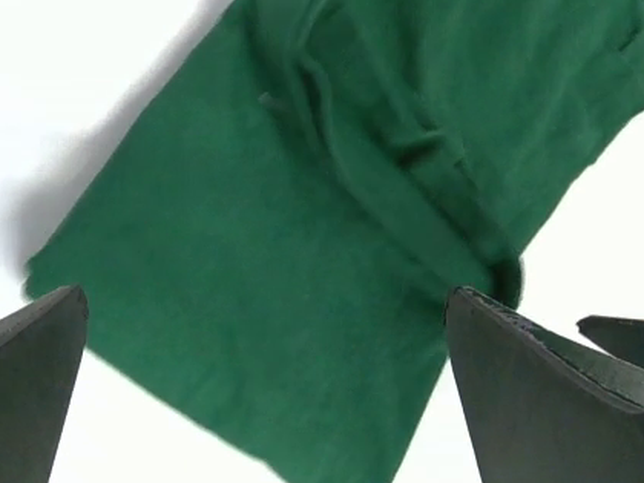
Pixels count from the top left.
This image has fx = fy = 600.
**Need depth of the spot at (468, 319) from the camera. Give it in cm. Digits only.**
13.7

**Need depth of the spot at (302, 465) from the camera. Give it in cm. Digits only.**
34.2

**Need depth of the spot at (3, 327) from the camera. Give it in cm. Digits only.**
10.9

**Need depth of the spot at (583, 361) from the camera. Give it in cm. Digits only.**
9.9

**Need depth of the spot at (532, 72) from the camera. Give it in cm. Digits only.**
38.7

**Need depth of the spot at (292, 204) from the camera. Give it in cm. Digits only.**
30.6

